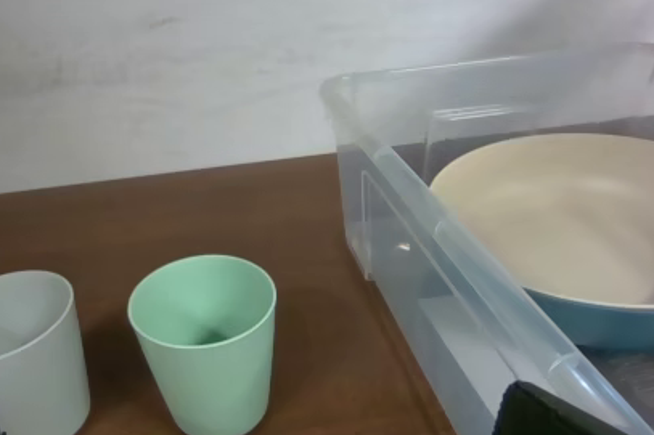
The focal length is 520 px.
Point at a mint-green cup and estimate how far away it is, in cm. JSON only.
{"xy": [204, 300], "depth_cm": 31.5}
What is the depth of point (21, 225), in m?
0.55
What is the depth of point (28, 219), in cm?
55.6
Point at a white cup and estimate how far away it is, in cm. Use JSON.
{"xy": [0, 337], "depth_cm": 31.1}
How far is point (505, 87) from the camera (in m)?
0.42
